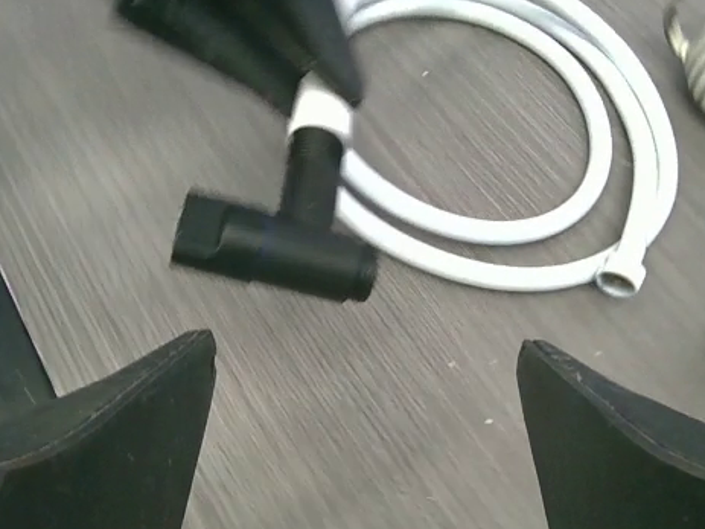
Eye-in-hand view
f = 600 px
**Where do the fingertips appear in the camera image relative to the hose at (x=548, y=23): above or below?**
Below.

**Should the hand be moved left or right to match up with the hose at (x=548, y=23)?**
Right.

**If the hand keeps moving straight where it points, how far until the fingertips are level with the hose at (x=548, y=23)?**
13.5 in.

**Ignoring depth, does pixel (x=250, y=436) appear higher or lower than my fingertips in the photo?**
Lower.

